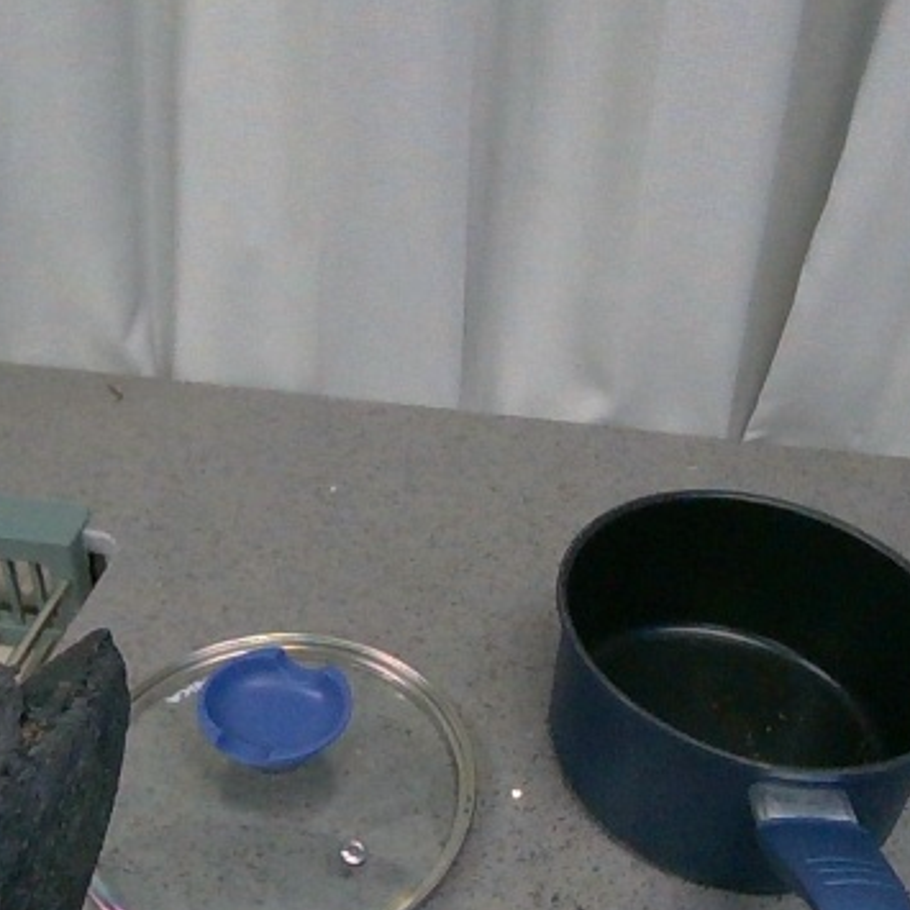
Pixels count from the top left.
<question>Please estimate how far the lid located at (293,806) lies ahead of the gripper tips along its pointing axis.
Options: 42.7 cm | 22.5 cm | 154.8 cm | 81.4 cm</question>
<answer>22.5 cm</answer>
<question>What is the projected distance from the fingertips to the pot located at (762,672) along the approach direction?
Options: 31.5 cm | 11.7 cm | 19.2 cm</question>
<answer>31.5 cm</answer>
<question>If the gripper were to line up with the pot, would it shift left or right?
Options: left | right</question>
<answer>right</answer>
